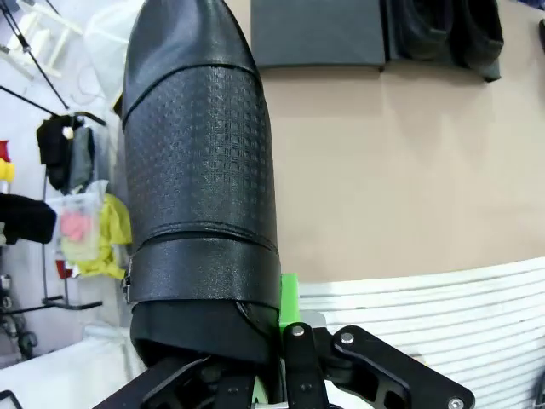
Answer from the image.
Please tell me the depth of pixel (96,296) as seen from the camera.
~59.2 in.

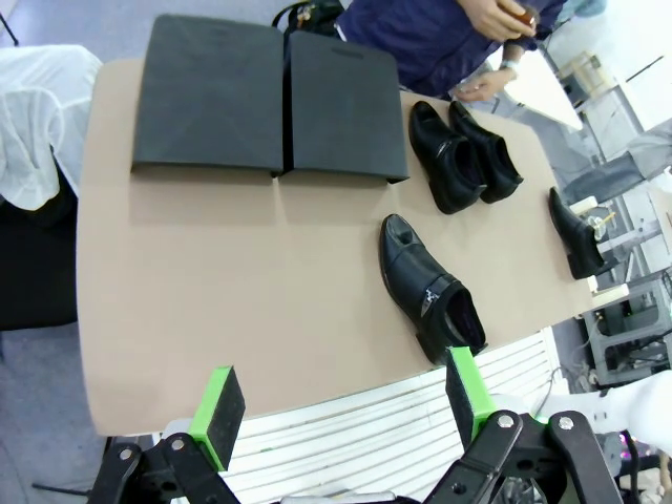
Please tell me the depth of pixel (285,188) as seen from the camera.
~23.6 in.

